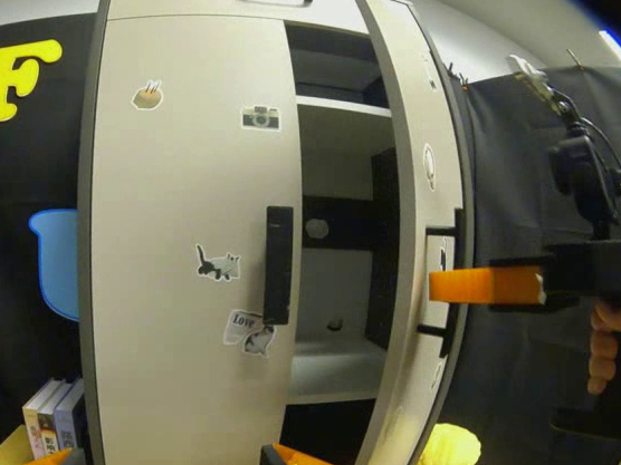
The spot at (242, 290) lies at roughly 41.8 centimetres from the camera.
The estimated depth of the yellow knobbly ball at pixel (447, 451) from the camera is 58.0 centimetres.
The depth of the spot at (370, 190) exceeds that of the spot at (106, 331) by 43.6 centimetres.
The segment joining the dark vertical handle at pixel (278, 264) and the spot at (370, 190) has a length of 46.9 centimetres.
Measured point to point, the spot at (349, 261) and the yellow knobbly ball at pixel (447, 451) are 51.6 centimetres apart.
